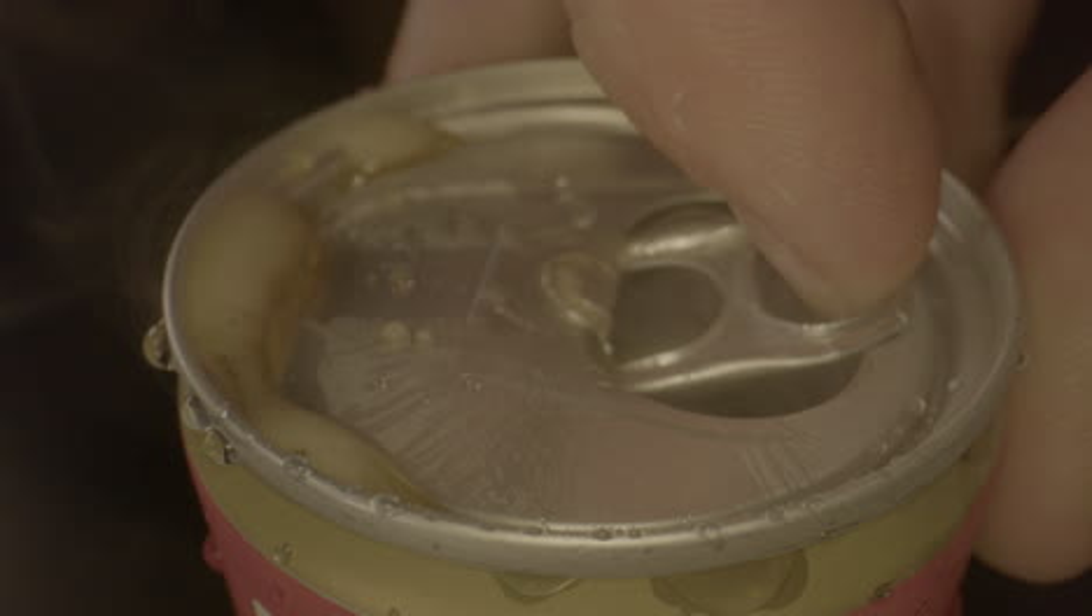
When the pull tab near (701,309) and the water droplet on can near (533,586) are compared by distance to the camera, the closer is the water droplet on can.
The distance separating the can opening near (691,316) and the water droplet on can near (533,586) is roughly 1.1 inches.
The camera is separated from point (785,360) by 5.2 inches.
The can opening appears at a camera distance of 5.5 inches.
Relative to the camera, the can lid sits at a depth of 5.2 inches.
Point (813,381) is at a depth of 5.2 inches.
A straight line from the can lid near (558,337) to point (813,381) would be 0.6 inches long.
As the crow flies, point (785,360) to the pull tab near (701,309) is 0.3 inches.
